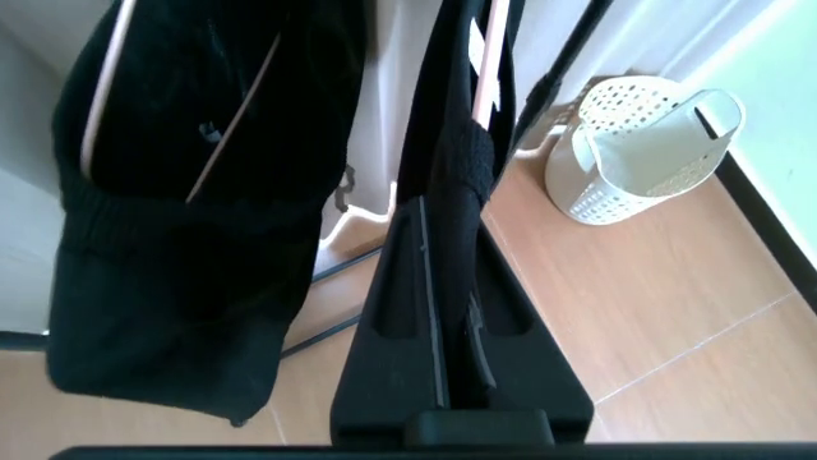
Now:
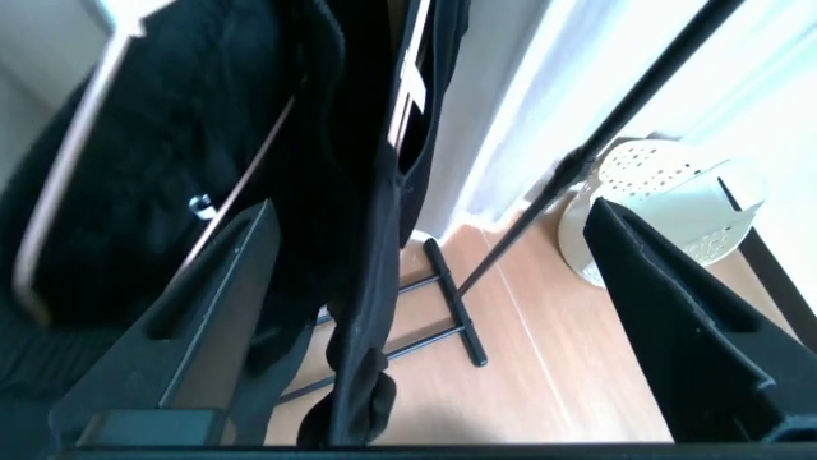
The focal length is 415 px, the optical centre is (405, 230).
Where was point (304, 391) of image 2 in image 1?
[313, 341]
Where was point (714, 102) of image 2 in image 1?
[689, 33]
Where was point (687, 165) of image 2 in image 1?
[665, 99]
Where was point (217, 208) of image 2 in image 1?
[222, 133]
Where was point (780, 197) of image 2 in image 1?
[756, 124]
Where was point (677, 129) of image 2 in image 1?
[653, 64]
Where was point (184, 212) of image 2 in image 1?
[198, 135]
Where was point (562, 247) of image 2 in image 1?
[549, 189]
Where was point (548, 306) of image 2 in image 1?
[538, 246]
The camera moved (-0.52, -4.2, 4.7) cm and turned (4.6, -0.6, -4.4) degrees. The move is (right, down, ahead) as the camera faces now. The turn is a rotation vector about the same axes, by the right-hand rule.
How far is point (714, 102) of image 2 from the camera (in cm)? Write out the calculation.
In image 1: (689, 33)
Lens distortion: small
With the camera's turn undone = (689, 33) rotated by (-4.6, 0.6, 4.4) degrees = (699, 93)
Disparity in x = 699 - 714 = -15 px
Pixels from centre = 699 - 405 = 294 px
Depth = (focal length · move right - pixels from centre · move ahead) / disparity = (415 · (-0.52) - 294 · 4.7) / (-15) = (-215.8 - 1381.8) / (-15) = -1597.6 / (-15) = 106.5 cm
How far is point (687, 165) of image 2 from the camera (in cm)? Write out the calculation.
In image 1: (665, 99)
Lens distortion: small
With the camera's turn undone = (665, 99) rotated by (-4.6, 0.6, 4.4) degrees = (674, 154)
Disparity in x = 674 - 687 = -13 px
Pixels from centre = 674 - 405 = 269 px
Depth = (focal length · move right - pixels from centre · move ahead) / disparity = (415 · (-0.52) - 269 · 4.7) / (-13) = (-215.8 - 1264.3) / (-13) = -1480.1 / (-13) = 113.9 cm
